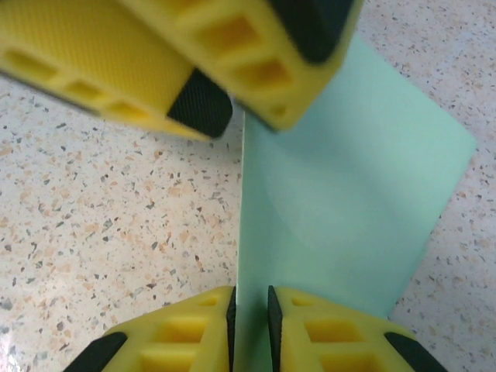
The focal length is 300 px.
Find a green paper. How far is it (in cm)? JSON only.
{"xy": [346, 191], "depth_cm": 14.0}
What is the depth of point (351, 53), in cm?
18.3
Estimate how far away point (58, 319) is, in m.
0.104
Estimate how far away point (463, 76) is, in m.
0.187
